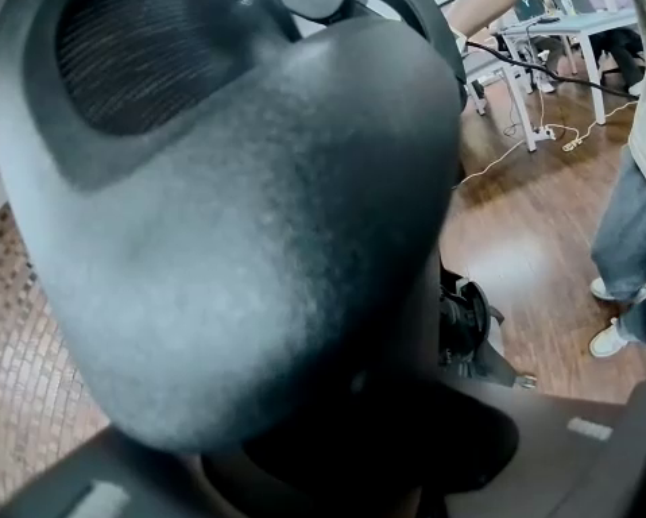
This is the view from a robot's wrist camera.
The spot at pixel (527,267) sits 26.9 in from the camera.
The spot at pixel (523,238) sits 29.9 in from the camera.
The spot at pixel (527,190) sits 32.9 in from the camera.
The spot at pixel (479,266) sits 35.9 in from the camera.
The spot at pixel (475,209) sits 43.7 in from the camera.
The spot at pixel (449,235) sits 46.6 in from the camera.
